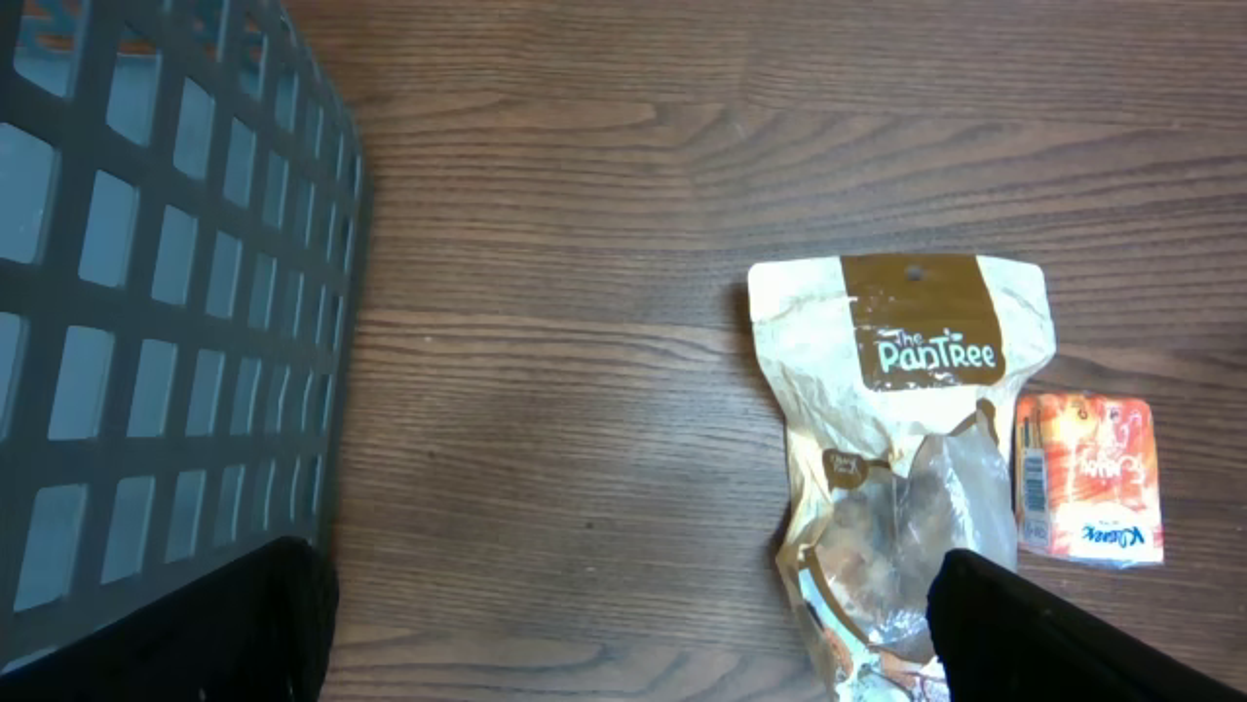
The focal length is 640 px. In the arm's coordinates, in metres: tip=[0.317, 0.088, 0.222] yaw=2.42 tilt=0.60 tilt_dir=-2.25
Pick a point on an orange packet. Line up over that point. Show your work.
Orange packet: at (1084, 461)
Going straight down, the gripper lands at: (637, 484)
Gap right in the image ~ 0.207 m
Gap up in the image ~ 0.014 m
Image right, in the arm's axes = (cos(yaw), sin(yaw)) = (cos(2.42), sin(2.42)) = (-0.751, 0.661)
Image up, in the arm's axes = (-sin(yaw), cos(yaw)) = (-0.661, -0.751)
Move = gap right * image right + gap up * image up = 0.207 * (-0.751, 0.661) + 0.014 * (-0.661, -0.751) = (-0.165, 0.126) m
Goal = tip + move = (0.317, 0.088) + (-0.165, 0.126) = (0.152, 0.214) m
Length of the move = sqrt((-0.165)**2 + 0.126**2) = 0.208 m
Lined up before the move (within 0.02 m)? 0.208 >= 0.02, so no
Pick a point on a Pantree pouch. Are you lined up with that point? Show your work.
Pantree pouch: at (903, 340)
Going straight down, the gripper lands at: (637, 484)
Gap right in the image ~ 0.118 m
Gap up in the image ~ 0.068 m
Image right, in the arm's axes = (cos(yaw), sin(yaw)) = (cos(2.42), sin(2.42)) = (-0.751, 0.661)
Image up, in the arm's axes = (-sin(yaw), cos(yaw)) = (-0.661, -0.751)
Move = gap right * image right + gap up * image up = 0.118 * (-0.751, 0.661) + 0.068 * (-0.661, -0.751) = (-0.134, 0.027) m
Goal = tip + move = (0.317, 0.088) + (-0.134, 0.027) = (0.183, 0.115) m
Length of the move = sqrt((-0.134)**2 + 0.027**2) = 0.137 m
Lined up (within 0.02 m)? 0.137 >= 0.02, so no
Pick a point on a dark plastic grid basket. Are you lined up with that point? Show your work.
Dark plastic grid basket: at (188, 188)
Going straight down, the gripper lands at: (637, 484)
Gap right in the image ~ -0.125 m
Gap up in the image ~ 0.089 m
Image right, in the arm's axes = (cos(yaw), sin(yaw)) = (cos(2.42), sin(2.42)) = (-0.751, 0.661)
Image up, in the arm's axes = (-sin(yaw), cos(yaw)) = (-0.661, -0.751)
Move = gap right * image right + gap up * image up = -0.125 * (-0.751, 0.661) + 0.089 * (-0.661, -0.751) = (0.035, -0.149) m
Goal = tip + move = (0.317, 0.088) + (0.035, -0.149) = (0.352, -0.061) m
Length of the move = sqrt(0.035**2 + (-0.149)**2) = 0.153 m
Lined up (within 0.02 m)? 0.153 >= 0.02, so no
